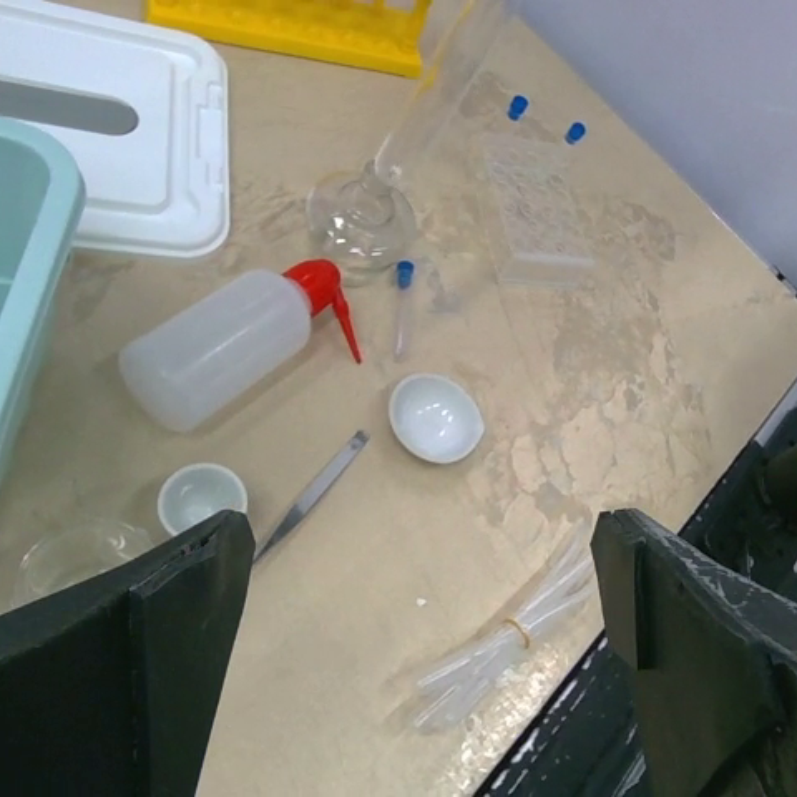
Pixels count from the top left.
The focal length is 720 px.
Suppose a sheet of paper hides the photo's left half. Would most of the squeeze bottle located at [193, 364] be hidden?
Answer:
Yes
If paper is unrolled rightward across the image from beyond both, which of the red nozzle or the squeeze bottle located at [193, 364] vanishes under it second?
Answer:
The red nozzle
